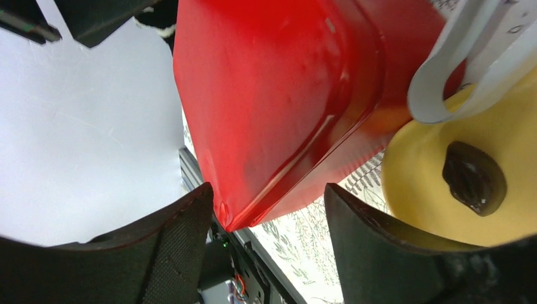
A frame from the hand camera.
> Left or right: where is the chocolate relative to the jaws?
right
> Could you work out how far sideways the hand needs to shift to line up with the yellow tray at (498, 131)?
9.2 centimeters right
